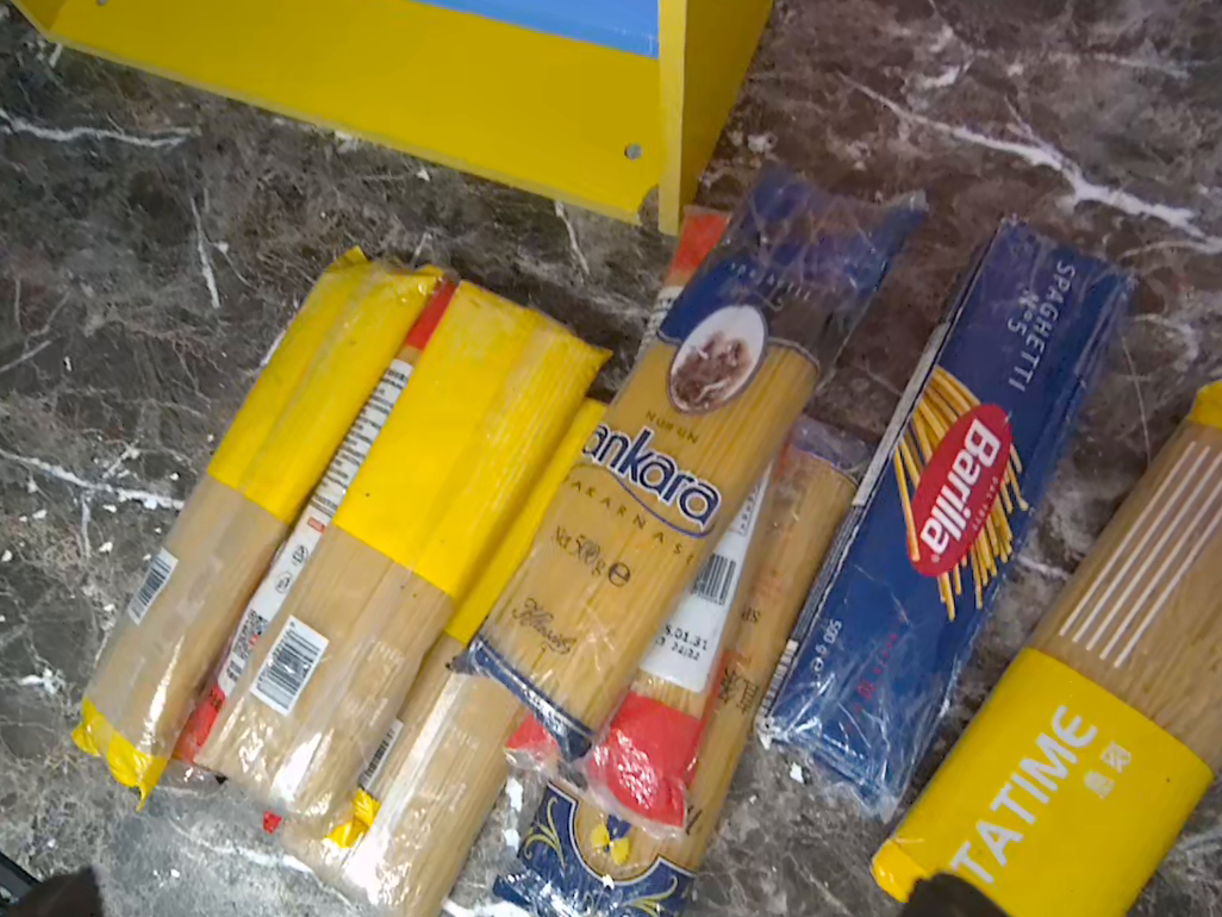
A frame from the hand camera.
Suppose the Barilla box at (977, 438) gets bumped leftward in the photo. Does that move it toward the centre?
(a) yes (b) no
(a) yes
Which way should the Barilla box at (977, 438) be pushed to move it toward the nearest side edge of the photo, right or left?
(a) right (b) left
(a) right
